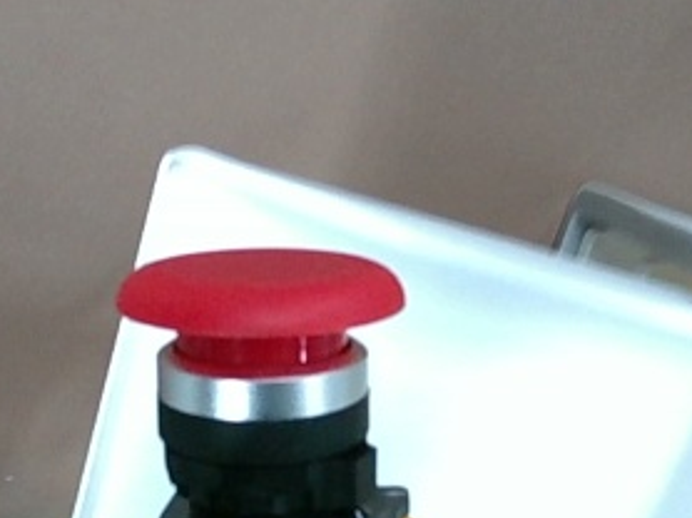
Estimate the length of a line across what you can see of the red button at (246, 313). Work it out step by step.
True span: about 3.9 cm
Edge pixels: (125, 313), (392, 313)
Apparent span = 392 - 125 = 267 px
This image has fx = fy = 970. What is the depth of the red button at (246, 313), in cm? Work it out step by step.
Distance = focal length * true span / apparent span = 970 * 3.9 / 267 = 14.2 cm
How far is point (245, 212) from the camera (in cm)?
29.8
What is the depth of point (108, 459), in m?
0.287
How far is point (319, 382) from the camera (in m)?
0.135
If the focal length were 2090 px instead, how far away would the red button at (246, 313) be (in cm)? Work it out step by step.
Distance = focal length * true span / apparent span = 2090 * 3.9 / 267 = 30.5 cm
